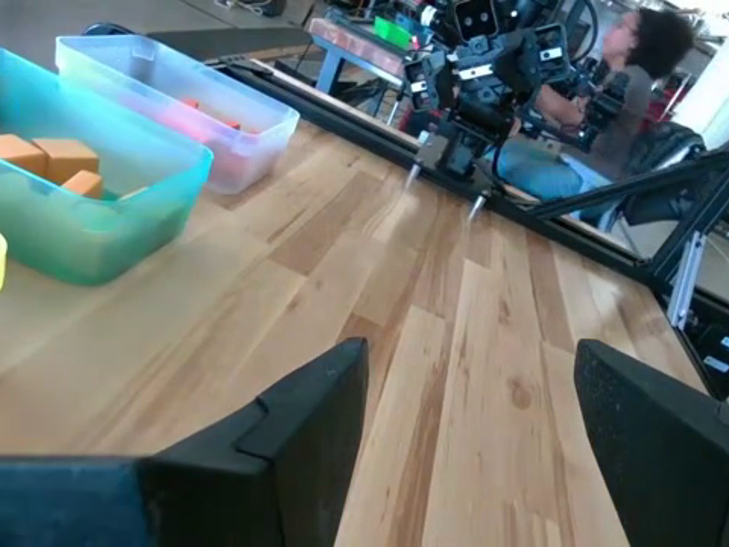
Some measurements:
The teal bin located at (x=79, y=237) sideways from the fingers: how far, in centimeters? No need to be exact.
Left by 21cm
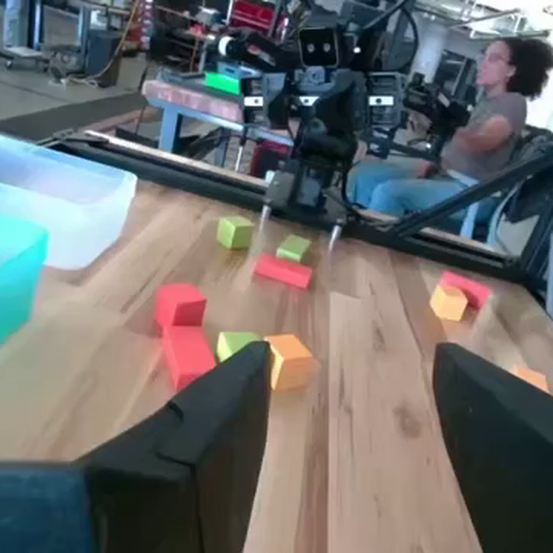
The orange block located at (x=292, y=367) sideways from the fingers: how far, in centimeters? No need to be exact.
Left by 3cm
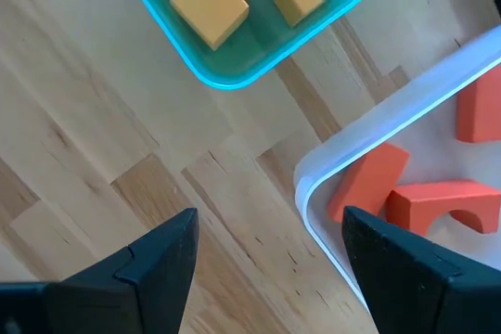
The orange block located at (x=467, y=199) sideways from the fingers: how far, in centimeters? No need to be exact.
Right by 13cm
